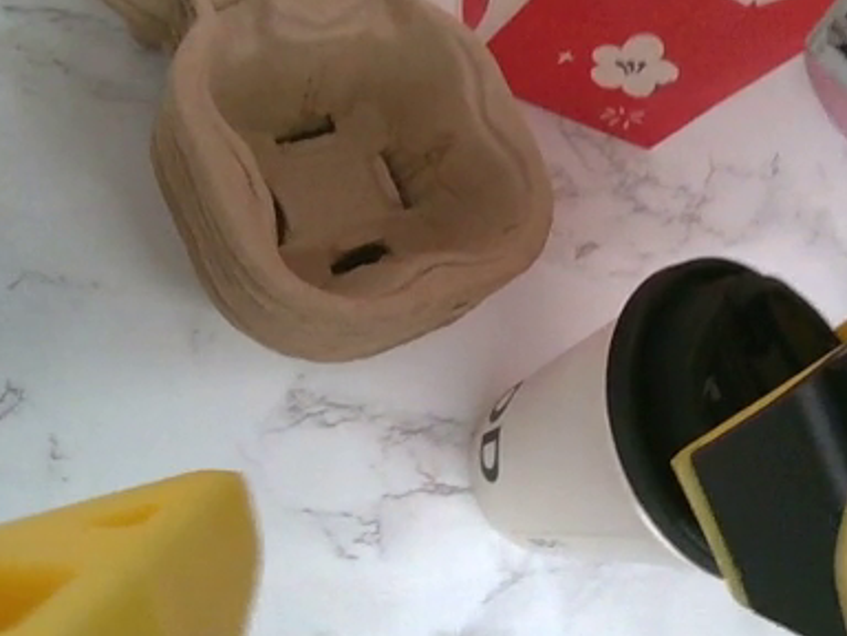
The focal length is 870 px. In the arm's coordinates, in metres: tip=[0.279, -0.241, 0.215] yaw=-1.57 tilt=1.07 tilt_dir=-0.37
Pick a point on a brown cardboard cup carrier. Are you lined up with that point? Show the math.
Brown cardboard cup carrier: pixel (327, 146)
Going straight down, the gripper lands at: (169, 602)
Gap right in the image ≈ 0.016 m
Gap up in the image ≈ 0.141 m
Image right, in the arm's axes = (cos(yaw), sin(yaw)) = (cos(-1.57), sin(-1.57)) = (0.001, -1.000)
Image up, in the arm's axes = (-sin(yaw), cos(yaw)) = (1.000, 0.001)
Move = gap right * image right + gap up * image up = 0.016 * (0.001, -1.000) + 0.141 * (1.000, 0.001) = (0.141, -0.016) m
Target = tip + move = (0.279, -0.241) + (0.141, -0.016) = (0.420, -0.257) m
Length of the move = sqrt(0.141^2 + (-0.016)^2) = 0.142 m
Lined up (within 0.02 m)? 0.142 >= 0.02, so no
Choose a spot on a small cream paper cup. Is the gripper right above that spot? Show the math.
Small cream paper cup: pixel (559, 462)
Going straight down, the gripper lands at: (169, 602)
Gap right in the image ≈ 0.086 m
Gap up in the image ≈ 0.039 m
Image right, in the arm's axes = (cos(yaw), sin(yaw)) = (cos(-1.57), sin(-1.57)) = (0.001, -1.000)
Image up, in the arm's axes = (-sin(yaw), cos(yaw)) = (1.000, 0.001)
Move = gap right * image right + gap up * image up = 0.086 * (0.001, -1.000) + 0.039 * (1.000, 0.001) = (0.039, -0.086) m
Target = tip + move = (0.279, -0.241) + (0.039, -0.086) = (0.318, -0.327) m
Length of the move = sqrt(0.039^2 + (-0.086)^2) = 0.094 m
Lined up (within 0.02 m)? 0.094 >= 0.02, so no
